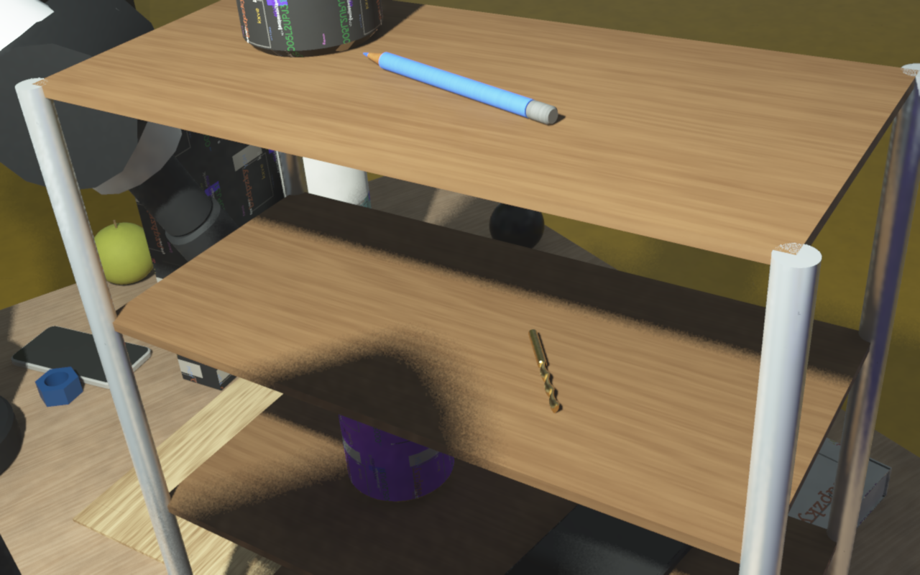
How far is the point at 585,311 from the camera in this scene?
2.045ft

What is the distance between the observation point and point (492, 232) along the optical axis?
50.01 inches

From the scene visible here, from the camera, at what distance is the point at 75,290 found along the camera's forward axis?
129.2 cm

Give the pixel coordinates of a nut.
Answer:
[59,387]

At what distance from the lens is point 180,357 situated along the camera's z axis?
1107 millimetres

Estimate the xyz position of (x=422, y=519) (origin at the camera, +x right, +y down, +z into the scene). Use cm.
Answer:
(-2.5, 15.3, 70.3)

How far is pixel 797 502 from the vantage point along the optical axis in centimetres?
87.0

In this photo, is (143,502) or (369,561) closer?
(369,561)

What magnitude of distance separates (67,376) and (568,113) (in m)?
0.798

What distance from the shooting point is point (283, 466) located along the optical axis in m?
0.756

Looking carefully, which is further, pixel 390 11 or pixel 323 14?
pixel 390 11

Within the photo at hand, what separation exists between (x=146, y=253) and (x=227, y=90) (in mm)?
773

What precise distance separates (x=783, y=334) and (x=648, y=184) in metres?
0.083

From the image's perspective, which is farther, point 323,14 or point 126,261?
point 126,261

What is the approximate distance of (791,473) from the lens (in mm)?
422

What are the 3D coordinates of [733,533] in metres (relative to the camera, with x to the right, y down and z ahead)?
(0.120, 0.108, 0.470)

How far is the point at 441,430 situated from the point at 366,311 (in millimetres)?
122

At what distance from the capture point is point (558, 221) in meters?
2.877
